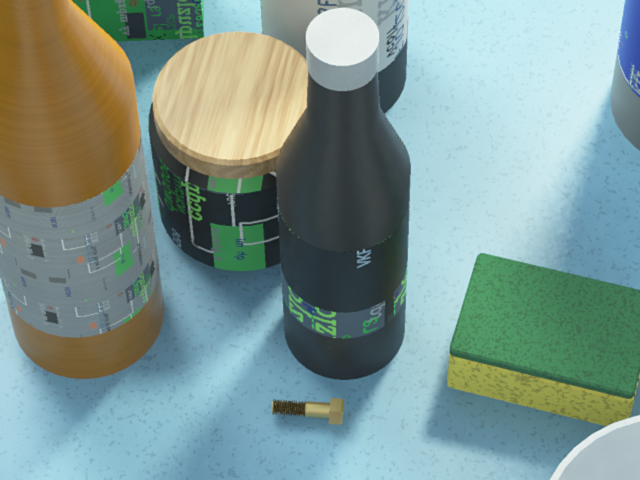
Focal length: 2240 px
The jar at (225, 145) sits 105.2 centimetres from the camera.
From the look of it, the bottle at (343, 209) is 97.1 centimetres from the camera.
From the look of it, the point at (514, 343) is 105.8 centimetres from the camera.
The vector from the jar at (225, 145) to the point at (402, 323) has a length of 12.4 centimetres.
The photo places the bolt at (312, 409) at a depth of 107.1 centimetres.
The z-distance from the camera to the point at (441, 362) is 109.5 centimetres.
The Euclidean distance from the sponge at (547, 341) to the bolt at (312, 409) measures 11.7 centimetres.
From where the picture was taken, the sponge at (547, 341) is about 105.8 centimetres away.
